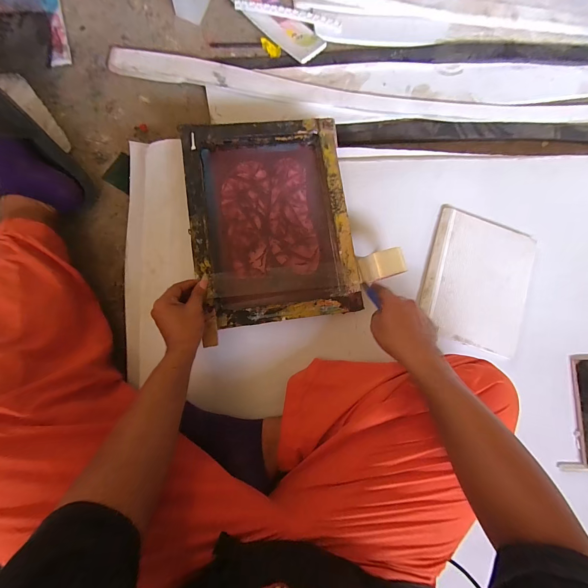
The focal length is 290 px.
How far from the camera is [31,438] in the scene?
1.288 feet

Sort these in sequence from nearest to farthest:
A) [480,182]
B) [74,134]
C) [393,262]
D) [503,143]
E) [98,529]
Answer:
1. [98,529]
2. [393,262]
3. [74,134]
4. [480,182]
5. [503,143]

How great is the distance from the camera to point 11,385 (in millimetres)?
403

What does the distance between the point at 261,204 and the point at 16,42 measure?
600 mm

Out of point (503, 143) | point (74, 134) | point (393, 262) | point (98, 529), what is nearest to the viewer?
point (98, 529)

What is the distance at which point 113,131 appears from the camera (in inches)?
25.19

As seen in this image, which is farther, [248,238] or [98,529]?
[248,238]

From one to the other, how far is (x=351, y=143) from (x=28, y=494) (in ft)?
2.798

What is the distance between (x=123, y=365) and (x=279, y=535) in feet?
1.309

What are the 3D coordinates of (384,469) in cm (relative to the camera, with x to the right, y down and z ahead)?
(13.1, 25.4, 42.4)

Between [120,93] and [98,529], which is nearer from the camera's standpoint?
[98,529]

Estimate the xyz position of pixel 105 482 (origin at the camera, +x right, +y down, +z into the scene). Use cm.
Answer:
(-20.9, 20.9, 32.5)

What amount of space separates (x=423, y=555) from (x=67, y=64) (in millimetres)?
1098

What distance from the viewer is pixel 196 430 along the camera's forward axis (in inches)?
19.92

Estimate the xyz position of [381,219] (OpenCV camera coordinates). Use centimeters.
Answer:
(19.7, -16.8, 66.0)

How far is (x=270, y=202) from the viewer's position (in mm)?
610

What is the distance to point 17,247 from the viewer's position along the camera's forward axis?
1.564 ft

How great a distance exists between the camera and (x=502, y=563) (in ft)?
0.925

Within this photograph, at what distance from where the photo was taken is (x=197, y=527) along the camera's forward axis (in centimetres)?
38.0

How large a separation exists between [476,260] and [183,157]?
2.125ft

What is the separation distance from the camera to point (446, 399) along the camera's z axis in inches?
14.29

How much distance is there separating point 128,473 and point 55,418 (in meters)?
0.171

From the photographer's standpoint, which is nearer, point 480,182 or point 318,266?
point 318,266
